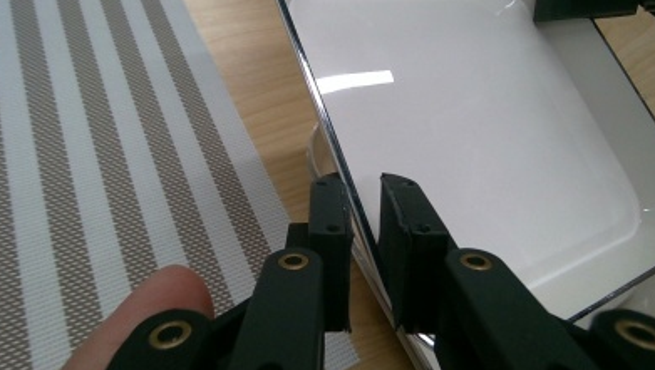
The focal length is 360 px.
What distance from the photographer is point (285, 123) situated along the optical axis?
0.661 feet

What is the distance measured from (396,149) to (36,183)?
0.496 feet

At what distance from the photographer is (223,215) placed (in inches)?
6.45

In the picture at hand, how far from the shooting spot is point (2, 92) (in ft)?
0.564

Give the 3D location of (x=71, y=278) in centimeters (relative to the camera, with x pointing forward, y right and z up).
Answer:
(13.7, -9.7, -3.6)

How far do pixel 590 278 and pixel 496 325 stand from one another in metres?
0.116

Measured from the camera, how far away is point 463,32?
173mm

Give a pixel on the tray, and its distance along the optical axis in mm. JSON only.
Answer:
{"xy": [478, 134], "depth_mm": 158}

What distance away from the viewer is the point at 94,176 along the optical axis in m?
0.160

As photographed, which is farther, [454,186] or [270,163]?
[270,163]

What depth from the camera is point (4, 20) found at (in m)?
0.195

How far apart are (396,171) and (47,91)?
0.174m

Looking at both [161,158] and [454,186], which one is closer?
[454,186]

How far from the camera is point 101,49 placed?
0.199 metres

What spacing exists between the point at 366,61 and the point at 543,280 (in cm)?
11.1

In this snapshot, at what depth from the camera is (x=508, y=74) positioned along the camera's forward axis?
17.3 cm

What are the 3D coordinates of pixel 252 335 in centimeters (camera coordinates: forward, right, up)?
(5.3, -1.1, -2.2)

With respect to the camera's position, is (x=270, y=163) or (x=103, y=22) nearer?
(x=270, y=163)
